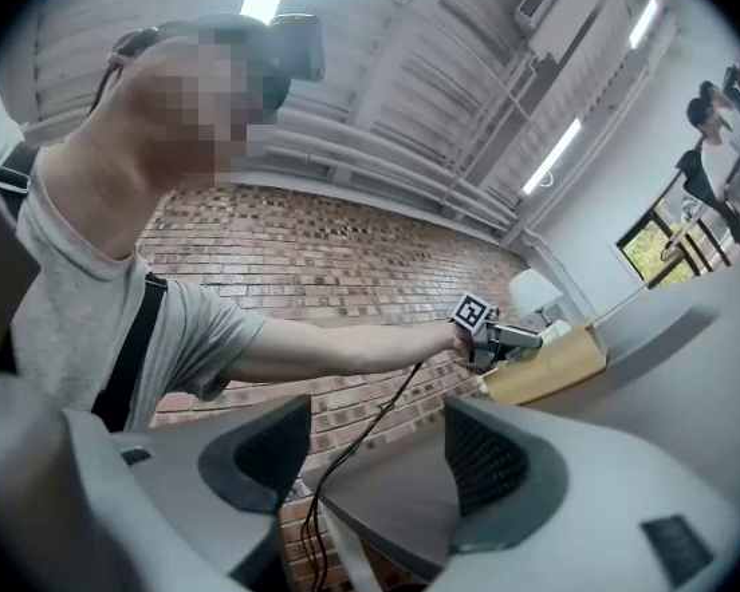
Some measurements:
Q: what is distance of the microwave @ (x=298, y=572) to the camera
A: microwave not visible
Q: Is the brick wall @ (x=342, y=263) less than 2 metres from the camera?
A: yes
